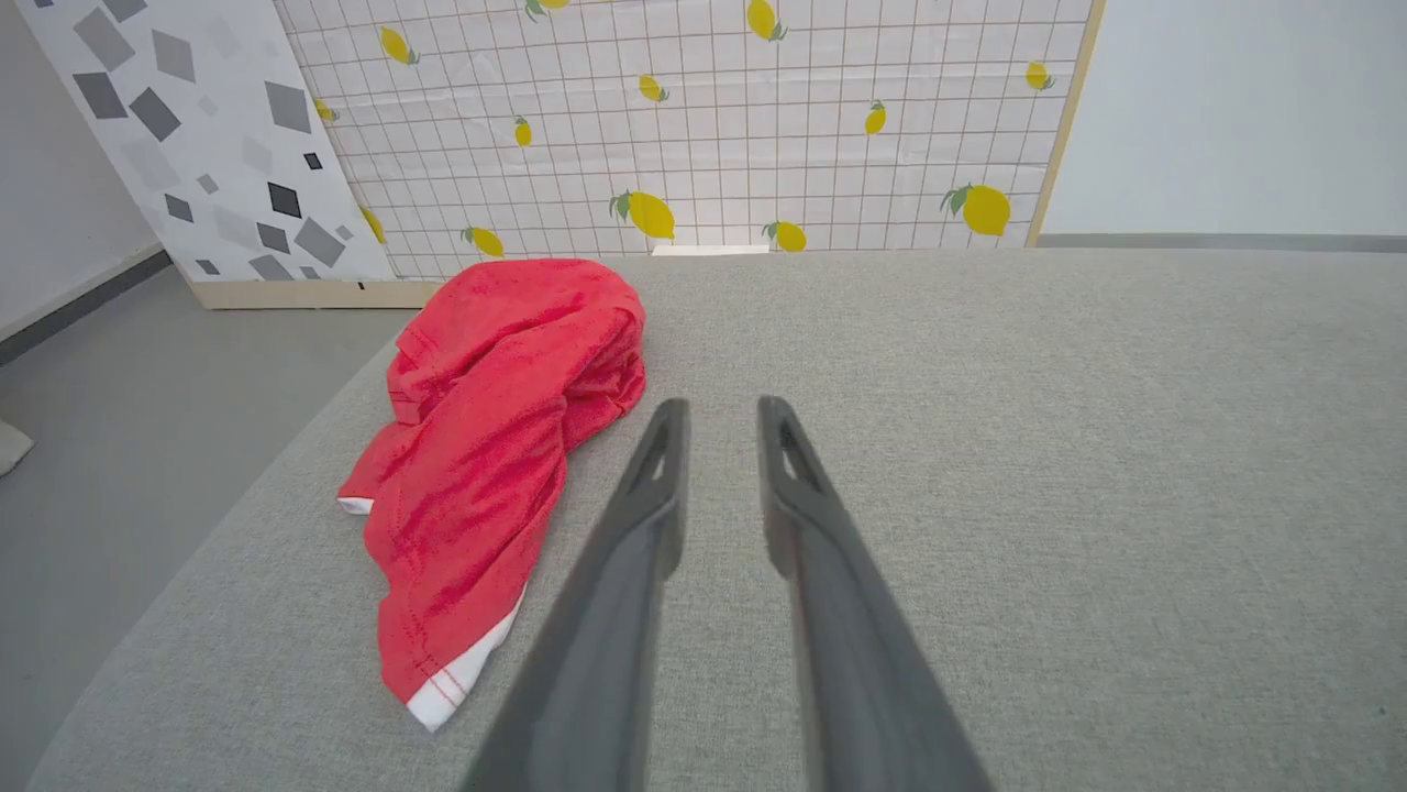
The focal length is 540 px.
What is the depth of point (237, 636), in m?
0.24
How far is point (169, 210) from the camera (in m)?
1.12
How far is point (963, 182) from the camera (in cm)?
91.4
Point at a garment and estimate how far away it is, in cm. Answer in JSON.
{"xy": [495, 440], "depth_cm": 26.2}
